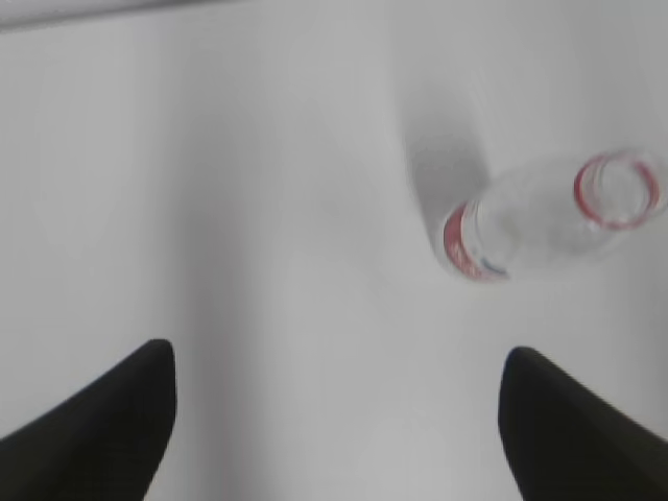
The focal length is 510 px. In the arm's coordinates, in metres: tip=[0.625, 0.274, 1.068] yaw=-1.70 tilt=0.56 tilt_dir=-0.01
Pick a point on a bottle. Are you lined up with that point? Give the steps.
Bottle: at (543, 216)
Spot straight below the gripper: (365, 342)
Gap right in the picture: about 0.090 m
Gap up in the picture: about 0.065 m
Picture right, in the arm's axes = (cos(yaw), sin(yaw)) = (cos(-1.70), sin(-1.70)) = (-0.129, -0.992)
Picture up, in the arm's axes = (-sin(yaw), cos(yaw)) = (0.992, -0.129)
Move = gap right * picture right + gap up * picture up = 0.090 * (-0.129, -0.992) + 0.065 * (0.992, -0.129) = (0.053, -0.098) m
Target = tip + move = (0.625, 0.274) + (0.053, -0.098) = (0.678, 0.176) m
Distance to move = sqrt(0.053^2 + (-0.098)^2) = 0.111 m
Lined up (within 0.02 m)? 0.111 >= 0.02, so no
